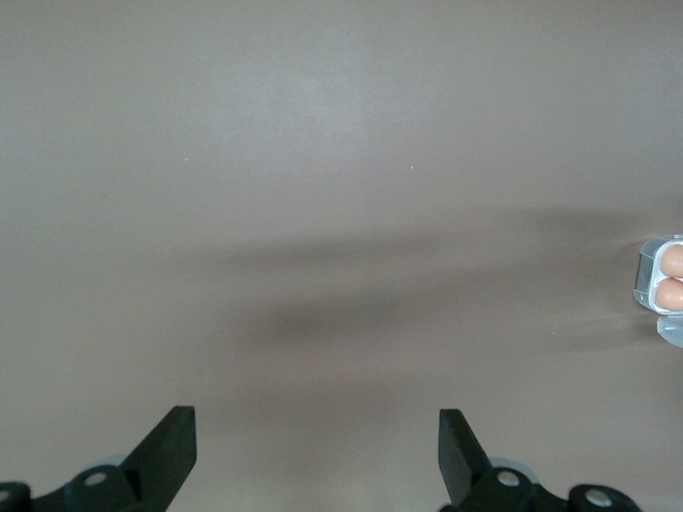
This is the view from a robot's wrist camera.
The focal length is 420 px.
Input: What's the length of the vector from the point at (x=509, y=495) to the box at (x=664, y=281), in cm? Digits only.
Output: 58.0
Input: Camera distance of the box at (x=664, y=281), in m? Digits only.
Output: 0.536
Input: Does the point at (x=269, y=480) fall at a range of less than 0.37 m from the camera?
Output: no
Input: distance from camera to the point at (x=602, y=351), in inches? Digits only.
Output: 23.2
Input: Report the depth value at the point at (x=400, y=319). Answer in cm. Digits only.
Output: 56.1
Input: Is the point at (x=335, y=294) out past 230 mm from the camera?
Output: yes
